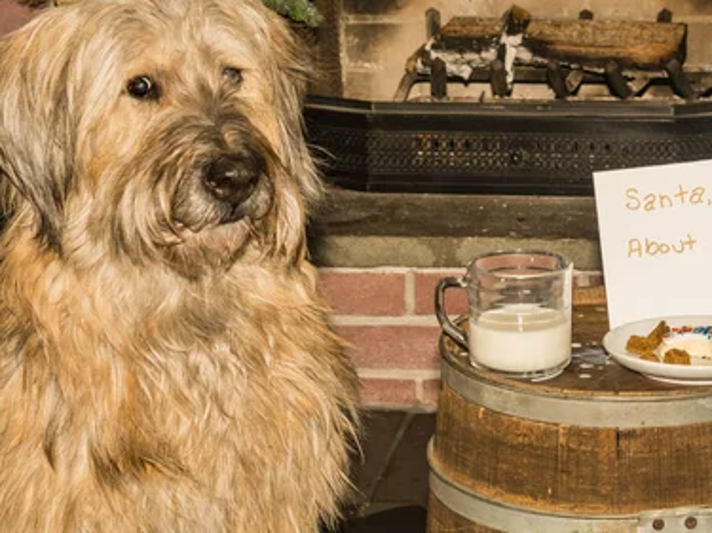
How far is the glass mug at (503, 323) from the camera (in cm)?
242.0
